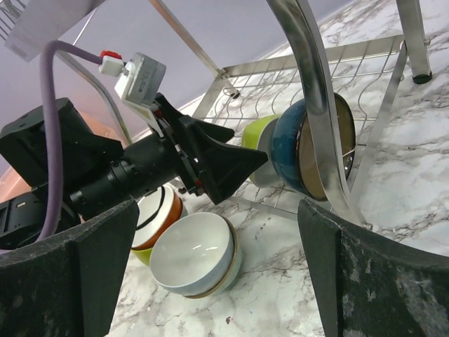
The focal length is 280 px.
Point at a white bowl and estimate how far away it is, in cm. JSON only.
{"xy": [193, 256], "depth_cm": 39.8}
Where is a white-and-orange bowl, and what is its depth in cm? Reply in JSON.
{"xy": [158, 214], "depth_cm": 43.2}
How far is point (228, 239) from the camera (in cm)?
35.4
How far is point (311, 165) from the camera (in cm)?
28.7
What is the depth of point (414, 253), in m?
0.08
